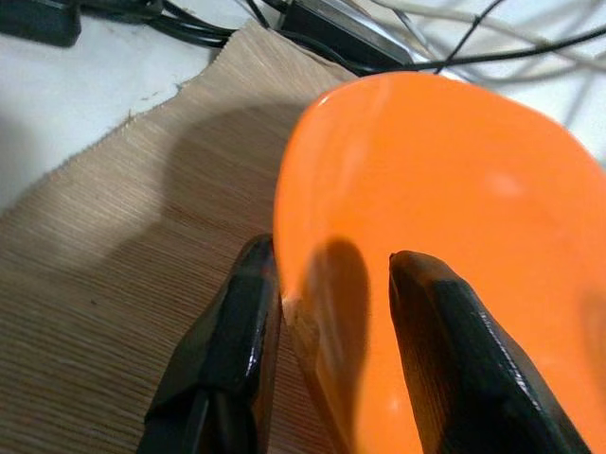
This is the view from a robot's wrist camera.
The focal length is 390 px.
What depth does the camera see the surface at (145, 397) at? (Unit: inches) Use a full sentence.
From the viewpoint of this photo, the surface at (145, 397) is 3.8 in away.
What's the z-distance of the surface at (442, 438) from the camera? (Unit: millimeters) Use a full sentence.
The surface at (442, 438) lies at roughly 67 mm from the camera.
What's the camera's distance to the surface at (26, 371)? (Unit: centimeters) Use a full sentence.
Measured from the camera, the surface at (26, 371) is 8.8 cm away.
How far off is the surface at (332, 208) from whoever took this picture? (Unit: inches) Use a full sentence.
The surface at (332, 208) sits 4.7 in from the camera.
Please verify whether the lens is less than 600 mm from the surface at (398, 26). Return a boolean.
true
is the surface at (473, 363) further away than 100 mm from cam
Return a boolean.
false
